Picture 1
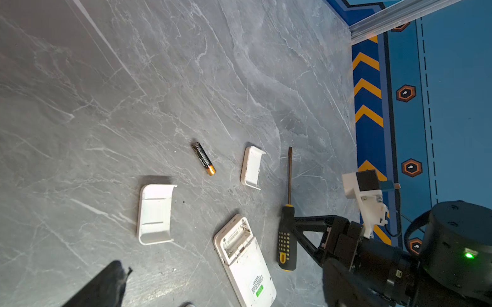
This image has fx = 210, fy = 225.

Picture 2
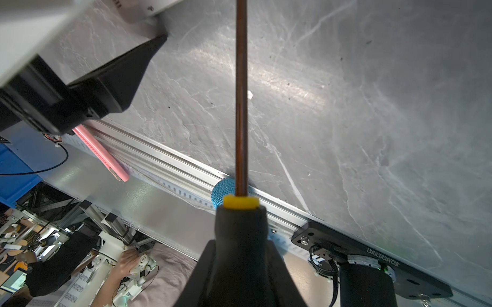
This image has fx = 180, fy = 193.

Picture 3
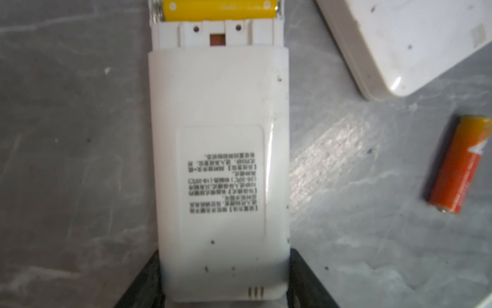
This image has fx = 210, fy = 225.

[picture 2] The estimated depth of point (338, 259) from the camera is 0.273 meters.
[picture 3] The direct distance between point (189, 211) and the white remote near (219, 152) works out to 0.023 meters.
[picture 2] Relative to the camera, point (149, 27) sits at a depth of 0.144 meters.
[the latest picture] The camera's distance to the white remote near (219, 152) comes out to 0.077 meters.
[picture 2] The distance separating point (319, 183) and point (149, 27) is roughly 0.214 meters.
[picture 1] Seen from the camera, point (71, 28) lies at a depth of 0.171 meters.
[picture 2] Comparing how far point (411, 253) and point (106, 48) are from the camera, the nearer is point (106, 48).
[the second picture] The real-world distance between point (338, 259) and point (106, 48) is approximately 0.379 meters.
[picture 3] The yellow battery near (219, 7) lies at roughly 0.076 meters from the camera.
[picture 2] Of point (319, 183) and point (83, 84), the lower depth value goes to point (83, 84).
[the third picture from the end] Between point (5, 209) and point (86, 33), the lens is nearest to point (5, 209).
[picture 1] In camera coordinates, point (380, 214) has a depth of 0.310 meters.
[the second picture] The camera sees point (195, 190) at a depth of 0.311 meters.
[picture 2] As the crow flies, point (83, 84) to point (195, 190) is 0.234 meters.
